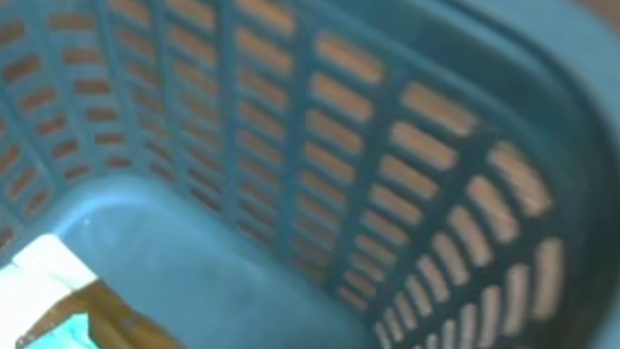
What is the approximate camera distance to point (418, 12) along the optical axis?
8.57 inches

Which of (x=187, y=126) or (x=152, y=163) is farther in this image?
(x=152, y=163)

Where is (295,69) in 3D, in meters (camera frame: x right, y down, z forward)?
(-0.006, -0.039, 0.272)

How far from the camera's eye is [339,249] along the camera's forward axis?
0.36m

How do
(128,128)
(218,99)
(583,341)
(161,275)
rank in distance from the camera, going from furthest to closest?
(161,275)
(128,128)
(218,99)
(583,341)

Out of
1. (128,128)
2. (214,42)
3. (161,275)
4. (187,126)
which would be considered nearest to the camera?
(214,42)

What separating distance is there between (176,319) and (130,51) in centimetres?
16.1

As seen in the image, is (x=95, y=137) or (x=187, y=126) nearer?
(x=187, y=126)

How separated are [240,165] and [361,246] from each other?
0.238 ft

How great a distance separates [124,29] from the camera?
0.33 metres

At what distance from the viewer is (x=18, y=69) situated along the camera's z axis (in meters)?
0.34

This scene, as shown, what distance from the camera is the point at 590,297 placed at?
180 mm

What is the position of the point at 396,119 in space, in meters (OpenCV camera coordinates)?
(0.030, -0.019, 0.255)

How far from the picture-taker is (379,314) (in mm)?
383

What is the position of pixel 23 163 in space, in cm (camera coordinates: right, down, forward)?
(-15.4, -0.5, 38.5)

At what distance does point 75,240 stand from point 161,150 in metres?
0.09

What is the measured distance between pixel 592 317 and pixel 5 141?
0.987 feet

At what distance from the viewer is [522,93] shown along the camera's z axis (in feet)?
0.69

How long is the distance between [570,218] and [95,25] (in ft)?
0.75

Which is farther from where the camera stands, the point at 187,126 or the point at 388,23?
the point at 187,126

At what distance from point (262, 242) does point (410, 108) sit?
0.19m

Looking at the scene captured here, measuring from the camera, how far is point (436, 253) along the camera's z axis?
29.7 centimetres

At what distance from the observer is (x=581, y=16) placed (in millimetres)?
201
